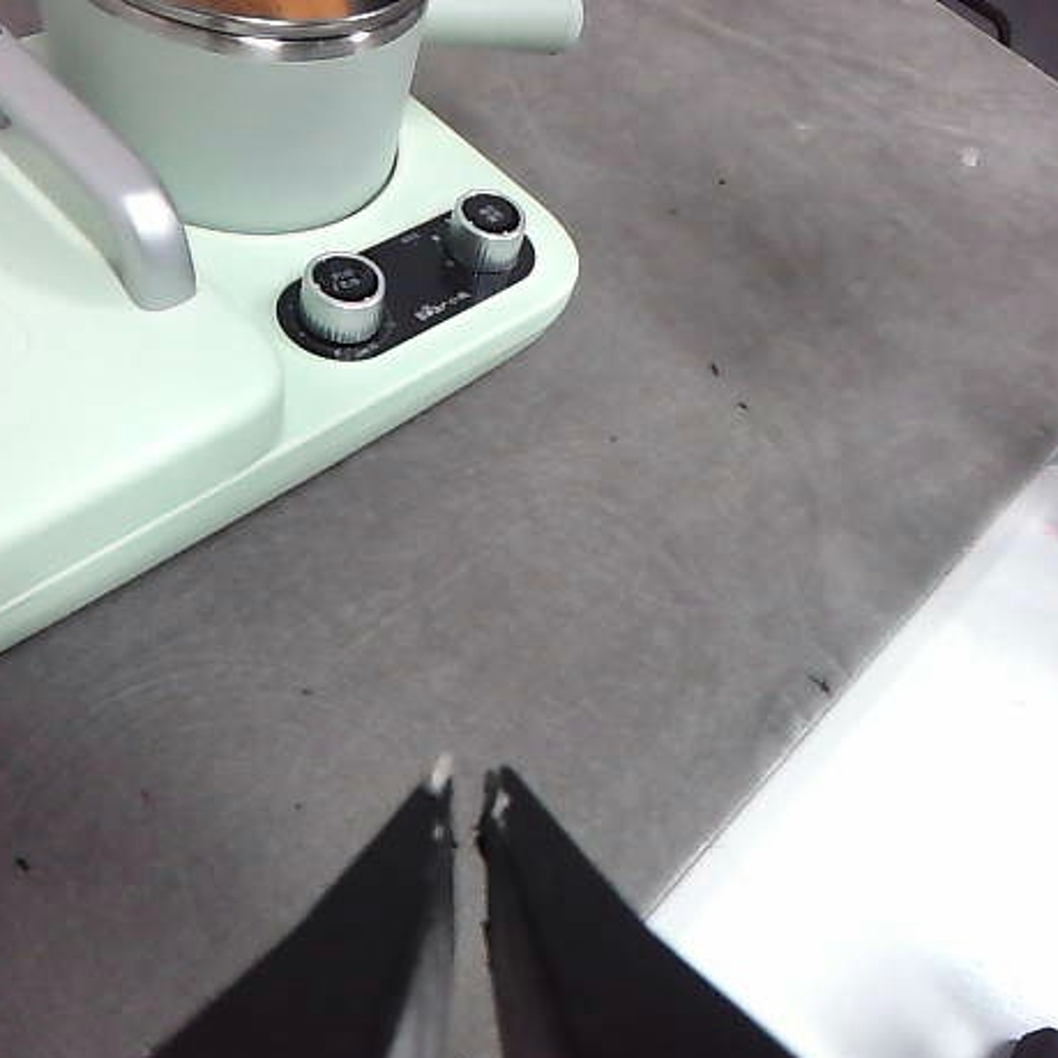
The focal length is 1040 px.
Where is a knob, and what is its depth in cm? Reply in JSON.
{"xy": [344, 289], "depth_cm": 41.5}
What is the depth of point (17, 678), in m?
0.375
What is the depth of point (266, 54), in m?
0.377
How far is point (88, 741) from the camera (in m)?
0.368
